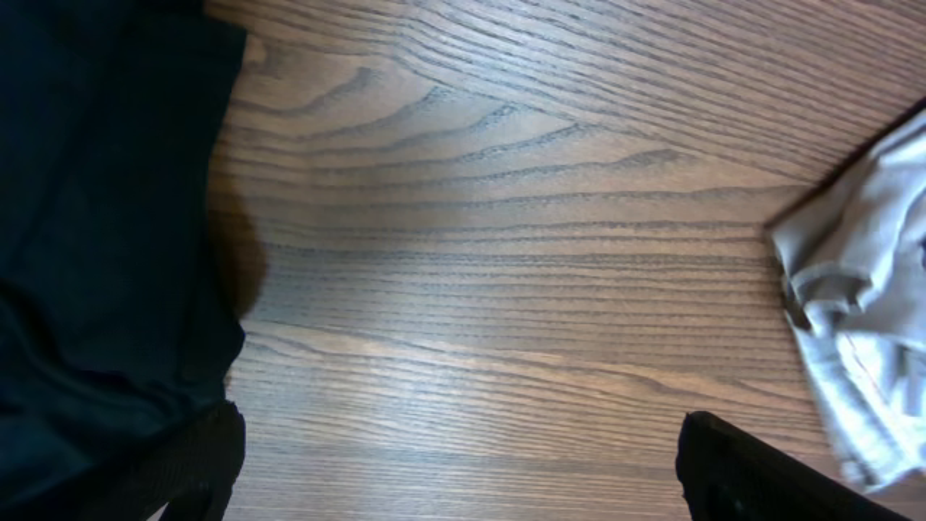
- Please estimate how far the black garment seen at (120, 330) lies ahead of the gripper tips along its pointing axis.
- The fingertips would draw even with the black garment seen at (120, 330) after a forward move of 0.076 m.
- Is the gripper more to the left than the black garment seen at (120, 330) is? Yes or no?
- no
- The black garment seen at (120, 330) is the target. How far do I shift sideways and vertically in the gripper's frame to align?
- The alignment correction needed for the black garment seen at (120, 330) in gripper coordinates is 0.130 m left and 0.029 m down.
